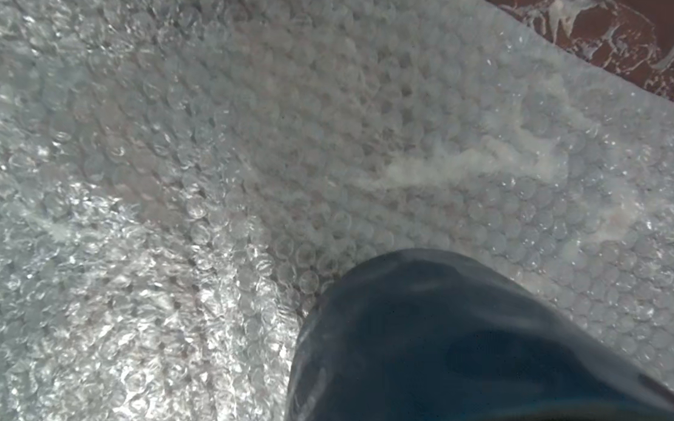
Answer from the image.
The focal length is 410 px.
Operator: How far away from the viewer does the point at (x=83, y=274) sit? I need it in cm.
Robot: That's 16.1cm.
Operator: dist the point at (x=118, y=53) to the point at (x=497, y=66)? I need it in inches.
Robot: I get 6.6in.
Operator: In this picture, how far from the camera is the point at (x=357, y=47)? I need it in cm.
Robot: Depth: 18.6cm.
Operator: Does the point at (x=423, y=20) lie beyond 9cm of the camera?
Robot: Yes
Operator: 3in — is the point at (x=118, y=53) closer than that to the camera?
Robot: No
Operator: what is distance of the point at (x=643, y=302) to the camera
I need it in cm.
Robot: 23.7cm from the camera.
